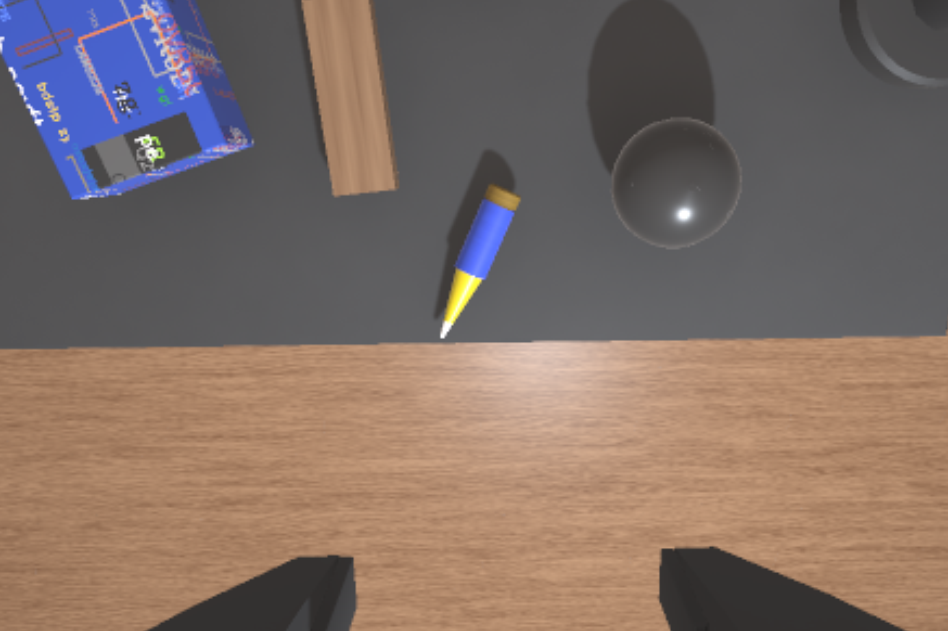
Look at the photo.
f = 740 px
| L/R of the block @ 352,92 w.r.t. gripper | left |
| the block @ 352,92 vertical misalignment, end effector frame | 0.097 m up |
| the ball @ 675,183 offset left or right of the jaws | 0.077 m right |
| the marker @ 480,248 left or right of hand | left |
